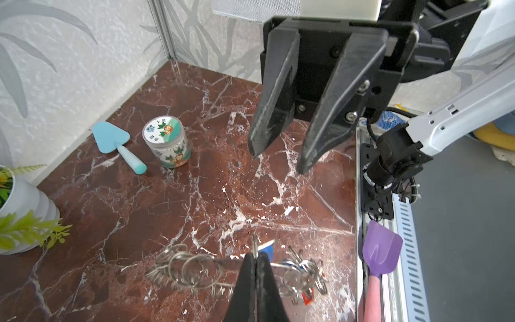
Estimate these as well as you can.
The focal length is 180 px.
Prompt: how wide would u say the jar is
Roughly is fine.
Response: 79 millimetres.

